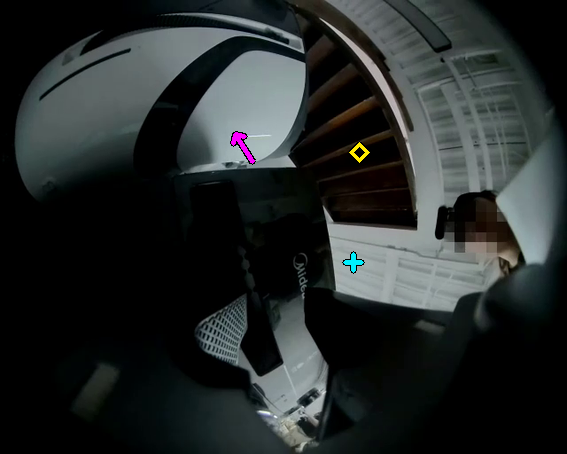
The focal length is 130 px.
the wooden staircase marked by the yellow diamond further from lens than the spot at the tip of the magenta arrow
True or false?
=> True
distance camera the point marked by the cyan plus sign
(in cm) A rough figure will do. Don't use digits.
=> Two hundred twenty-one centimetres
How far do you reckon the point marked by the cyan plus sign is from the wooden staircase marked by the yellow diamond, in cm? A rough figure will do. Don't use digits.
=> One hundred eighty-six centimetres
